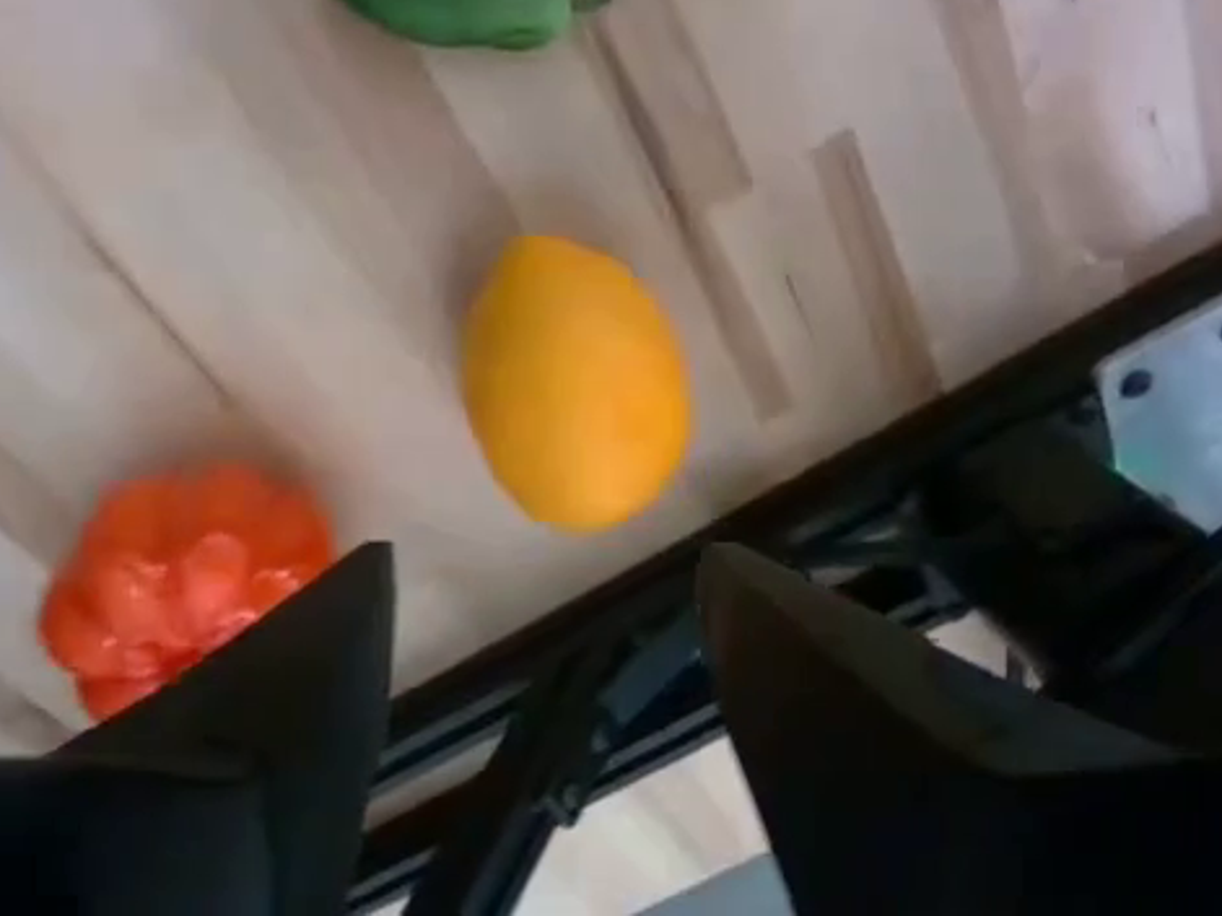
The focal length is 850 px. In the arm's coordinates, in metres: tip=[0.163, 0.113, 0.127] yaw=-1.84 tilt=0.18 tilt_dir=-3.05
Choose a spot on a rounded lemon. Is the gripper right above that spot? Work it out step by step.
Rounded lemon: pixel (569, 380)
Where the gripper would land: (508, 300)
Offset right in the picture ~ 0.012 m
Offset up in the picture ~ -0.013 m
Picture right, in the arm's axes = (cos(yaw), sin(yaw)) = (cos(-1.84), sin(-1.84)) = (-0.266, -0.964)
Picture up, in the arm's axes = (-sin(yaw), cos(yaw)) = (0.964, -0.266)
Move = offset right * picture right + offset up * picture up = 0.012 * (-0.266, -0.964) + (-0.013) * (0.964, -0.266) = (-0.016, -0.008) m
Goal = tip + move = (0.163, 0.113) + (-0.016, -0.008) = (0.147, 0.105) m
Length of the move = sqrt((-0.016)**2 + (-0.008)**2) = 0.018 m
Lined up (within 0.02 m)? 0.018 < 0.02, so yes
